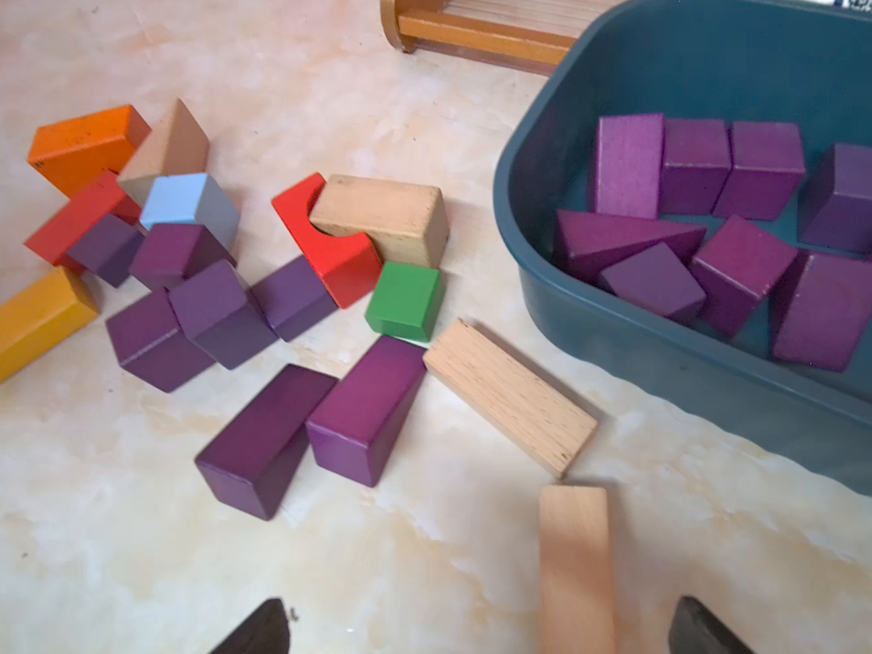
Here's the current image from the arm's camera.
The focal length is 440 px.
Input: If I tell a helper to swap the yellow bar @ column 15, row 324 with the purple brick @ column 248, row 461, in which direction would they carry the purple brick @ column 248, row 461 across the image, left or right?
Output: Left.
Input: Scanning the photo from the right edge inward, does the purple brick @ column 248, row 461 show up later than the yellow bar?
Output: No.
Input: If the items were numbered upward starting from the bottom of the picture, which of the yellow bar or the purple brick @ column 248, row 461 gets the smaller number?
Output: The purple brick.
